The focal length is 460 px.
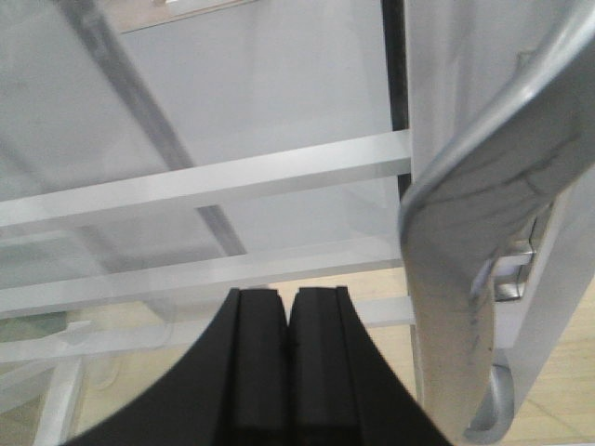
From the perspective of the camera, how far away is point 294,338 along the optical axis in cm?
9.1

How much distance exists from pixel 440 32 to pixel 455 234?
0.358ft

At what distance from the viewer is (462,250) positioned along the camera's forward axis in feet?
0.405

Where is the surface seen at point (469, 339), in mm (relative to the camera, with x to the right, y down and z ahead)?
(67, 51, 173)

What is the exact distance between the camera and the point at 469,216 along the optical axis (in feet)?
0.358

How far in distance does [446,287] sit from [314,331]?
0.067 meters

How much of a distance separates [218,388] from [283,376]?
13mm

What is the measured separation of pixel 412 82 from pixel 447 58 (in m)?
0.017

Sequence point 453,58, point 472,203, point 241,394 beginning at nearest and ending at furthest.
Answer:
point 241,394 → point 472,203 → point 453,58

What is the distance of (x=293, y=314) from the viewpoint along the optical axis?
100mm

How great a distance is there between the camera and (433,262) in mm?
131

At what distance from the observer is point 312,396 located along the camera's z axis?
77 mm

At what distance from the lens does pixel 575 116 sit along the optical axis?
0.281ft

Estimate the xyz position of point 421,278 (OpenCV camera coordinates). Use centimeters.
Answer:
(3.9, 2.2, 13.6)

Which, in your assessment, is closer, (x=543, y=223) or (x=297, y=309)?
(x=297, y=309)

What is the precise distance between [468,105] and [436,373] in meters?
0.122

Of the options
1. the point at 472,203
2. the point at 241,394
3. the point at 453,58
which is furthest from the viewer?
the point at 453,58

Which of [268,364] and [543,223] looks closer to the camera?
[268,364]

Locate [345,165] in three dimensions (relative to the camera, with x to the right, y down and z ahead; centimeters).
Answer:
(2.6, -1.8, 21.1)

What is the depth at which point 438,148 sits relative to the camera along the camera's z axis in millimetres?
224

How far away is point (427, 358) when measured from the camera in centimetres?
19.6

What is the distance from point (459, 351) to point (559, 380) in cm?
93.2

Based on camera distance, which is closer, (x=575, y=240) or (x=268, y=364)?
(x=268, y=364)
